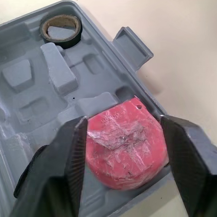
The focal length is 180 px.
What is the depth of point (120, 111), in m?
0.135
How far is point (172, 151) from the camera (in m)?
0.096
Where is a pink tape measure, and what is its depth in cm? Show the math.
Location: (124, 155)
Opposite edges: (106, 110), (143, 184)
Span in the image = sqrt((143 - 106)^2 + (184 - 110)^2) = 83 px
Actual span ≈ 5.7 cm
Distance = focal length * actual span / span in the image = 180 * 5.7 / 83 = 12.4 cm
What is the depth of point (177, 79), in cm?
16.5
